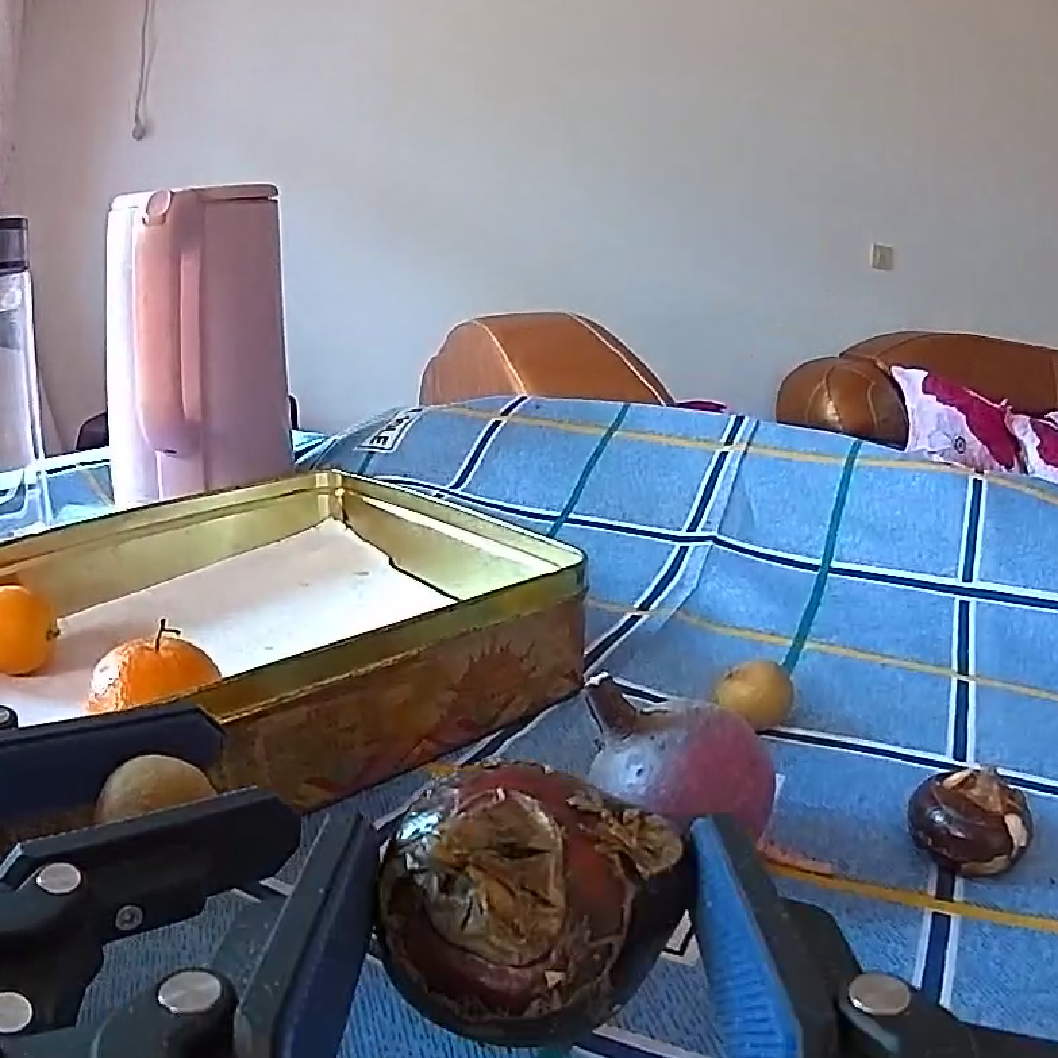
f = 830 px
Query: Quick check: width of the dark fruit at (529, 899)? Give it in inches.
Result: Approximately 1.6 inches.
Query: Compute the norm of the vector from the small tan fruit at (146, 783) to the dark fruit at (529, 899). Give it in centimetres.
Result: Approximately 7.9 centimetres.
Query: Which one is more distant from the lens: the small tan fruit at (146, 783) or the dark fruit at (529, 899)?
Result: The small tan fruit.
